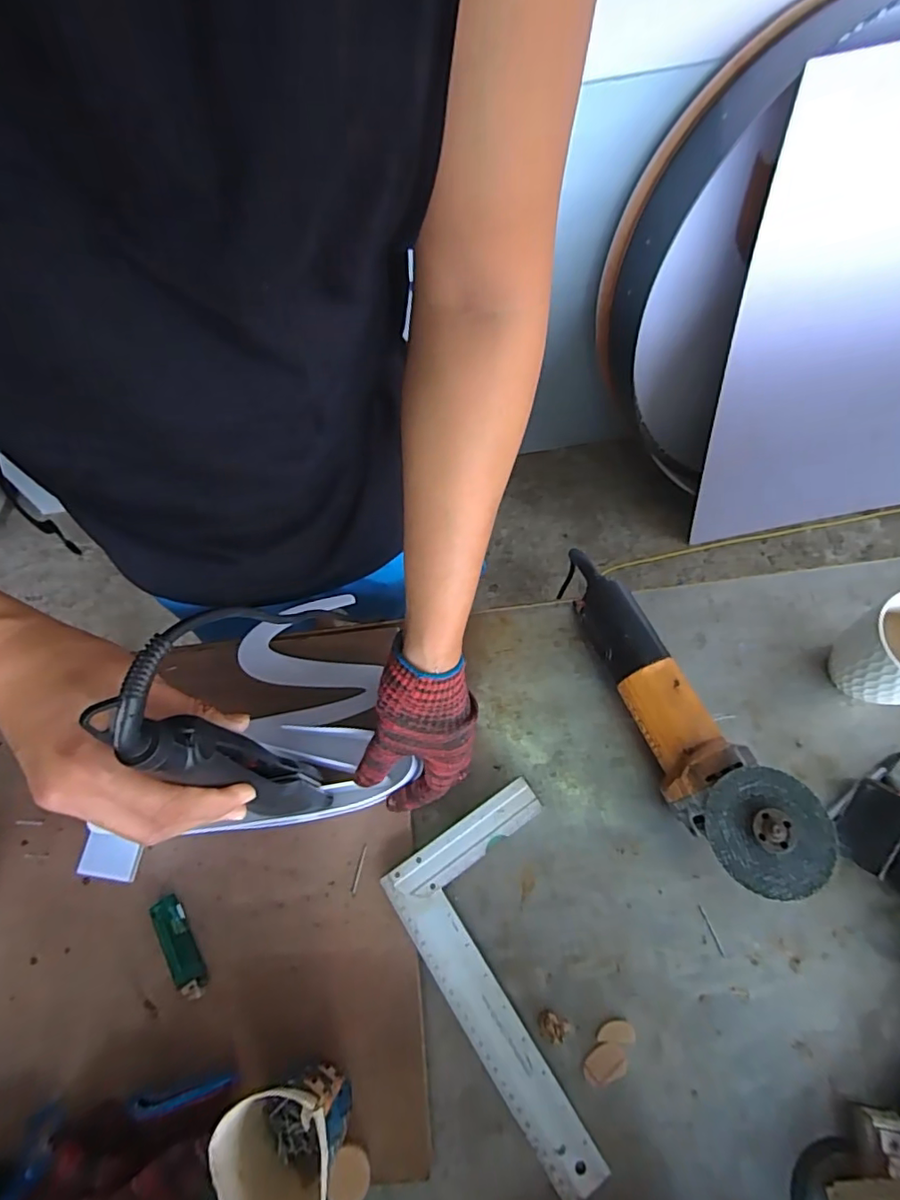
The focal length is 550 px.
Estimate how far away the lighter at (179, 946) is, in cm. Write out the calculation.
Edge pixels: (161, 896), (199, 997)
Physical span ≈ 9.0 cm
Apparent span = √((199 - 161)² + (997 - 896)²) = 108 px
Distance from the camera = focal length · physical span / apparent span = 550 · 9.0 / 108 = 45.8 cm
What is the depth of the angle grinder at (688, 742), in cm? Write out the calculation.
Edge pixels: (556, 596), (825, 886)
Physical span ≈ 35.0 cm
Apparent span = √((825 - 556)² + (886 - 596)²) = 396 px
Distance from the camera = focal length · physical span / apparent span = 550 · 35.0 / 396 = 48.6 cm
